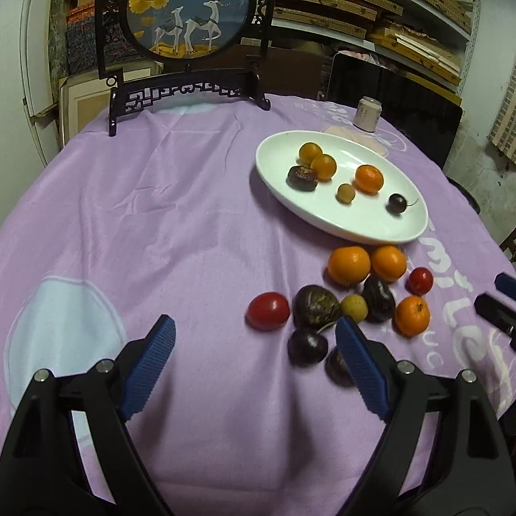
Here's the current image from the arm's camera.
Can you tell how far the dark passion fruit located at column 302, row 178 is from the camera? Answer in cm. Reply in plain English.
Relative to the camera, the dark passion fruit located at column 302, row 178 sits at a depth of 29cm.
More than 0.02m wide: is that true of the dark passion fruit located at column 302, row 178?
yes
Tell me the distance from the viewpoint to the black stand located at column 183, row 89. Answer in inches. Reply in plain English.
The distance between the lens and the black stand located at column 183, row 89 is 19in.
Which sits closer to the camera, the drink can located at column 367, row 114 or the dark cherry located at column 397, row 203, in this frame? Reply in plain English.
Of the drink can located at column 367, row 114 and the dark cherry located at column 397, row 203, the shallower in depth is the dark cherry.
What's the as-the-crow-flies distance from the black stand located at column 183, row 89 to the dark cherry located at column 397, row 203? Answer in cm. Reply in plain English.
Taking depth into account, the black stand located at column 183, row 89 and the dark cherry located at column 397, row 203 are 52cm apart.
